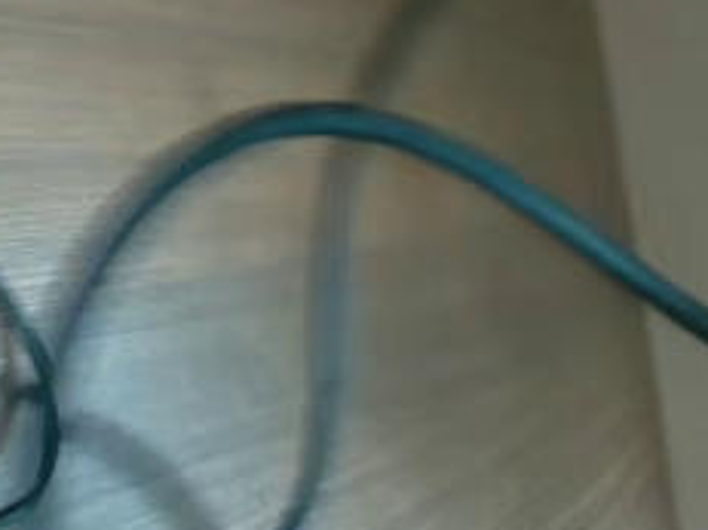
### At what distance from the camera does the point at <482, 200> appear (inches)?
About 27.6 in.

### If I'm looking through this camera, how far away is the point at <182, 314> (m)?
About 0.441 m.

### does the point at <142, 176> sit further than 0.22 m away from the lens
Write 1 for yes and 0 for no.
1

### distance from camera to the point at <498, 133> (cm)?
About 73.7 cm.

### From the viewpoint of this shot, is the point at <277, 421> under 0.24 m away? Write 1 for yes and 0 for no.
0

